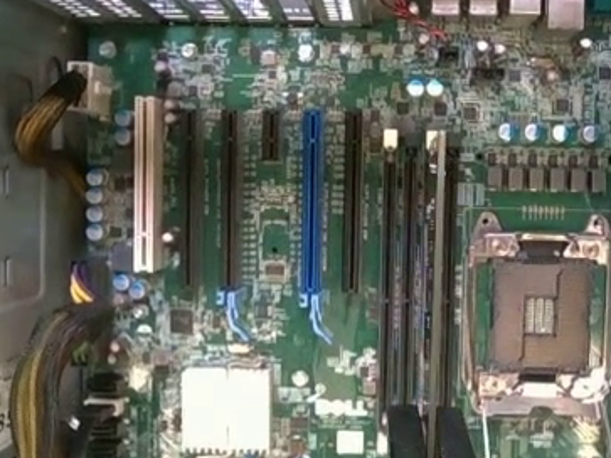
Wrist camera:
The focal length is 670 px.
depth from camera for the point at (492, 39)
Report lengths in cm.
32.2 centimetres
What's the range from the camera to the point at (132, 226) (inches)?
13.7 inches
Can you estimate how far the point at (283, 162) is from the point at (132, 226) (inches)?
3.3 inches
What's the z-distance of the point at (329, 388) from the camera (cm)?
34.1 centimetres
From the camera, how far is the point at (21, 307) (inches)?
12.1 inches
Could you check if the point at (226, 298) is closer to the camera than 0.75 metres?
Yep
